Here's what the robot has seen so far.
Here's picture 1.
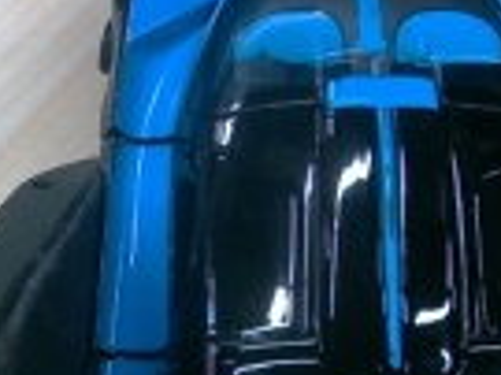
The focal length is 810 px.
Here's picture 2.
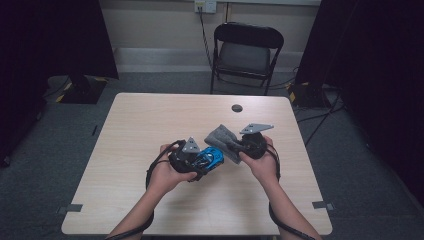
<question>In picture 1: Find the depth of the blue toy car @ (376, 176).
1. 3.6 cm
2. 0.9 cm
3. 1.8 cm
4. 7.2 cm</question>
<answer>4. 7.2 cm</answer>
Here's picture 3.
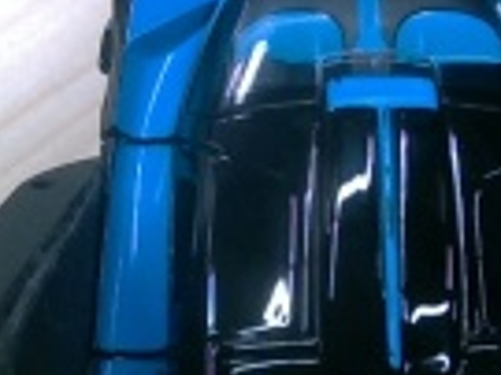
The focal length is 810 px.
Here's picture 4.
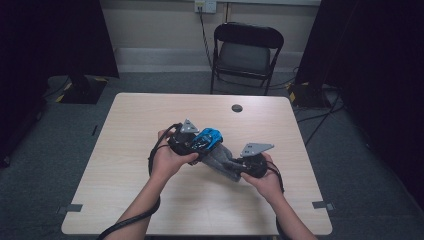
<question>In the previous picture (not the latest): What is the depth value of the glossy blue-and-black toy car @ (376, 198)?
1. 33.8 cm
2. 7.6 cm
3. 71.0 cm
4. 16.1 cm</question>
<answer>2. 7.6 cm</answer>
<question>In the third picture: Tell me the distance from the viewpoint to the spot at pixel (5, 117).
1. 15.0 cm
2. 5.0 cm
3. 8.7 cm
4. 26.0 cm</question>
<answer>4. 26.0 cm</answer>
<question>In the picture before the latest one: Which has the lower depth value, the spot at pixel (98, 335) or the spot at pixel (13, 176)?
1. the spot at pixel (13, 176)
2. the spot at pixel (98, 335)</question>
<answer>2. the spot at pixel (98, 335)</answer>
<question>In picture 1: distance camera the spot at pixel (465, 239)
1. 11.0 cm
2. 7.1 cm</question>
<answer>2. 7.1 cm</answer>
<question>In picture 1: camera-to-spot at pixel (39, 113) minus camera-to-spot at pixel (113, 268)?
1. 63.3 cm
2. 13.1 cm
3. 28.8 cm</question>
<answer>2. 13.1 cm</answer>
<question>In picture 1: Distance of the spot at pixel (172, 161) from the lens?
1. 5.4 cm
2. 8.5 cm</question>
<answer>2. 8.5 cm</answer>
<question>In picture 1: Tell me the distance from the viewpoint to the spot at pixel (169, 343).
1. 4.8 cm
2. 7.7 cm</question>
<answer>2. 7.7 cm</answer>
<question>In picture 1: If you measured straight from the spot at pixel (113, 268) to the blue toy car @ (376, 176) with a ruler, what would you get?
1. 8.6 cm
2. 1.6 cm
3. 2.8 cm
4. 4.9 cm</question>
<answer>3. 2.8 cm</answer>
